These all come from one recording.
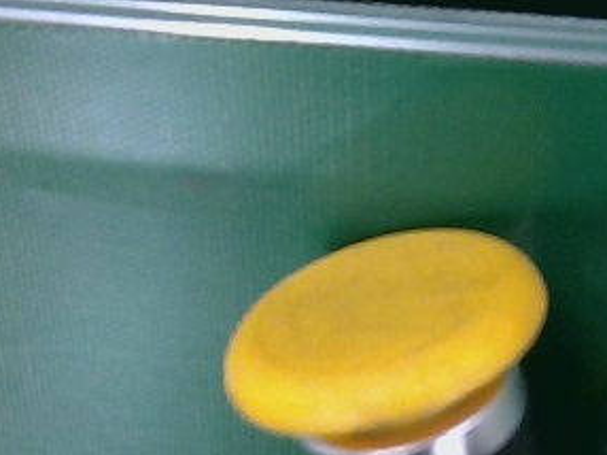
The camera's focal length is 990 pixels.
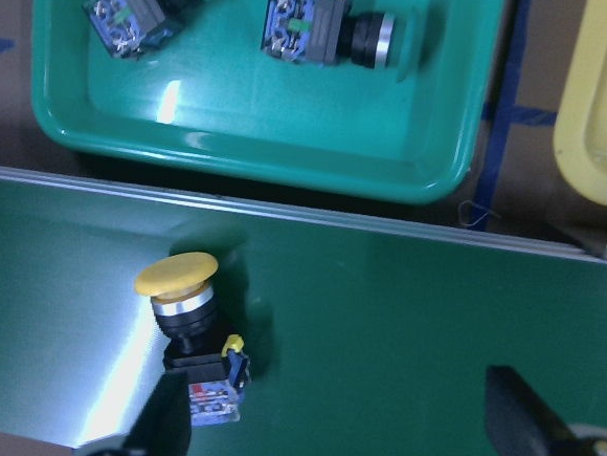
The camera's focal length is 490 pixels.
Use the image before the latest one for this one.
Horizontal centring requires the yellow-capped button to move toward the left.
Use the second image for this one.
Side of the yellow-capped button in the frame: left.
